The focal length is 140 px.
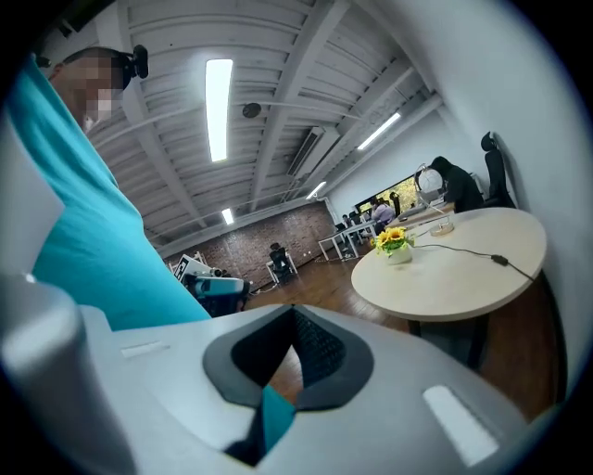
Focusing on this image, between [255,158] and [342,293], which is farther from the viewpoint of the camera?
[255,158]

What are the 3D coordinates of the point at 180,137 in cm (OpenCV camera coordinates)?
(-184.0, -153.0, 156.5)

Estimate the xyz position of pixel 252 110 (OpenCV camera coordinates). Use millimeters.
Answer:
(-471, -1335, 1185)

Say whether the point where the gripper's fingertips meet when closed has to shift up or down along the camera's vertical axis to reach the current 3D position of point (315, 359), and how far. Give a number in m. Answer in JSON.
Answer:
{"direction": "down", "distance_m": 0.030}

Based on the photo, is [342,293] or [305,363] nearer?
[305,363]

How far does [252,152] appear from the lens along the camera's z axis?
2.758m

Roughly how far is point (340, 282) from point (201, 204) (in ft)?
13.139

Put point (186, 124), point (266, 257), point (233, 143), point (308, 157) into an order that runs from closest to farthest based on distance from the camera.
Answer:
point (186, 124), point (233, 143), point (308, 157), point (266, 257)

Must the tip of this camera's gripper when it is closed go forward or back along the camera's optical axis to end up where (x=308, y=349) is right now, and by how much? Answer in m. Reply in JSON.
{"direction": "back", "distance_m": 0.025}

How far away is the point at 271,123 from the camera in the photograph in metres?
2.051

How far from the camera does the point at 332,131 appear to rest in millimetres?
2876

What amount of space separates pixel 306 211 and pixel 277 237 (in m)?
1.606

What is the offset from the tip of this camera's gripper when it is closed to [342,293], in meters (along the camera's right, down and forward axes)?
(0.763, 0.919, 2.009)

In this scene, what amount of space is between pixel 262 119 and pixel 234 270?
13.890 feet

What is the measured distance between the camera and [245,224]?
188.64 inches

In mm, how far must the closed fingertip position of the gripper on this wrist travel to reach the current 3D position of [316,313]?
28

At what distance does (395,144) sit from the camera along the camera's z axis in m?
3.412

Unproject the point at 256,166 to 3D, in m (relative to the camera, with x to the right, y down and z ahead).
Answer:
(-0.971, -1.647, 3.147)

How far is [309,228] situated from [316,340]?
17.625ft

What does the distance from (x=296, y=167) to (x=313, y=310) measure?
410.9 cm

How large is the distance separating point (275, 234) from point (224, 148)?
3.747 m

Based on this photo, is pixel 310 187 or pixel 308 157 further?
pixel 310 187

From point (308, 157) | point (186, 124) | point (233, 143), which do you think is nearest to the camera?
point (186, 124)

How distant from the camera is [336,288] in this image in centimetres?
238.3

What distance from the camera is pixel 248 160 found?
291.9 centimetres

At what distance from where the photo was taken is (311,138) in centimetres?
288.4

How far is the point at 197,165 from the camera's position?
228.1 cm
